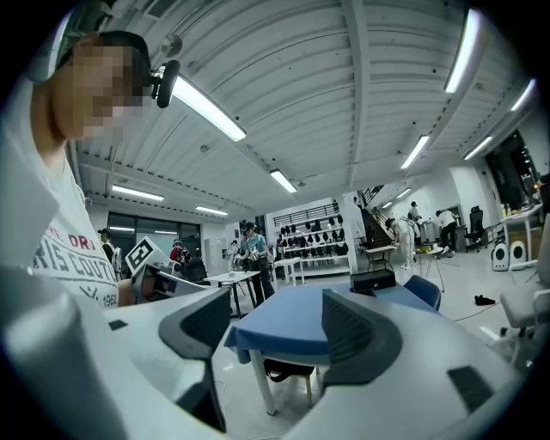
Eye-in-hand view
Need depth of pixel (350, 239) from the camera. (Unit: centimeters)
344 cm.
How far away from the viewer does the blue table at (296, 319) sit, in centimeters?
49 cm.
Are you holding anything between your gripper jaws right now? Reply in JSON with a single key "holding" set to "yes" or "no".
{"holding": "no"}
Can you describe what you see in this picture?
I see a large, bright indoor workspace through a fisheye view, with my gripper's jaws in front of a table with a blue cover, a person in a white printed shirt close by on the left, and other people, tables, chairs and shelves in the background.
